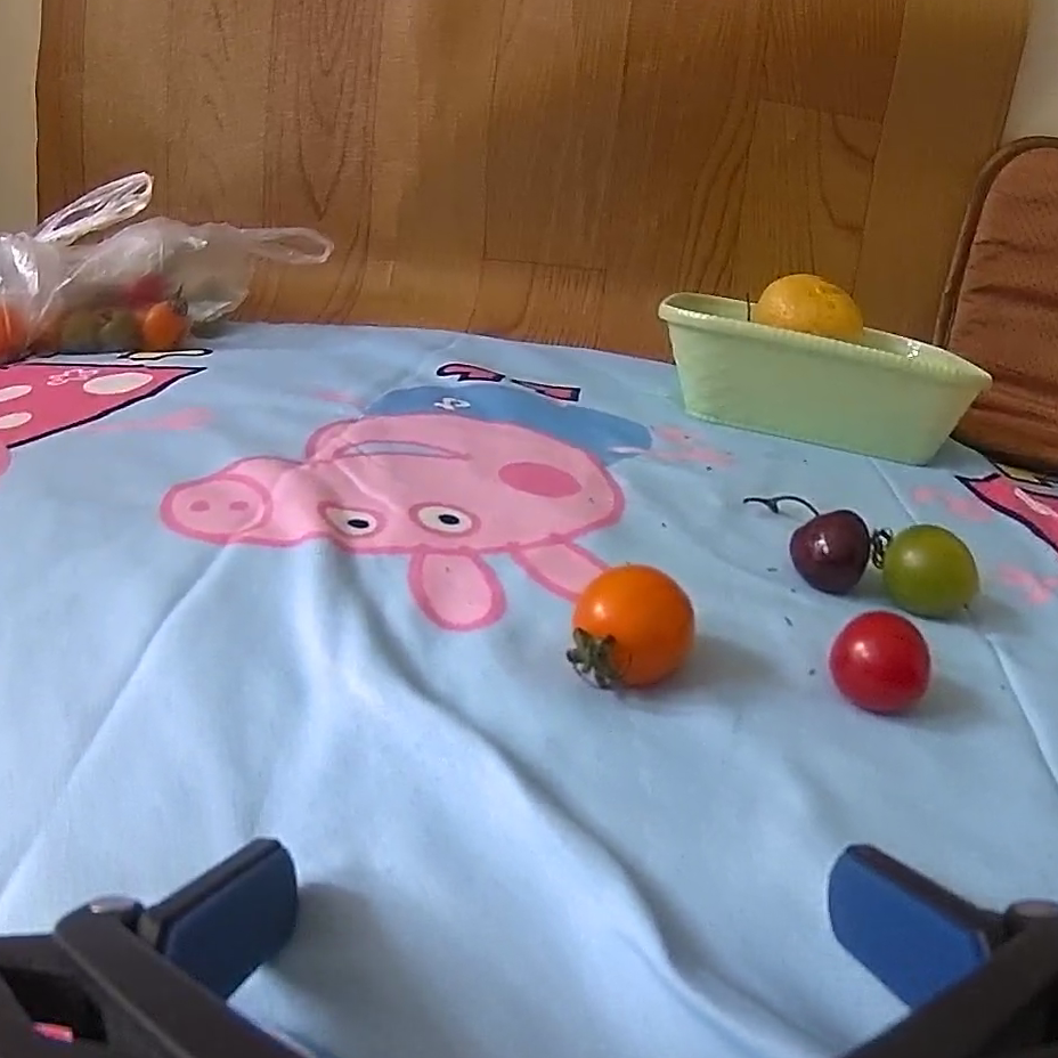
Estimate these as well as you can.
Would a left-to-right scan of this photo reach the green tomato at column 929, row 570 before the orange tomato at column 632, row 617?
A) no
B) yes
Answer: A
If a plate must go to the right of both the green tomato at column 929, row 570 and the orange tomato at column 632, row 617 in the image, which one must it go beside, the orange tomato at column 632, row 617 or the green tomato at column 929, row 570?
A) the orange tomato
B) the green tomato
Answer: B
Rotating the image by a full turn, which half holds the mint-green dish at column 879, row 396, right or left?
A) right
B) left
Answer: A
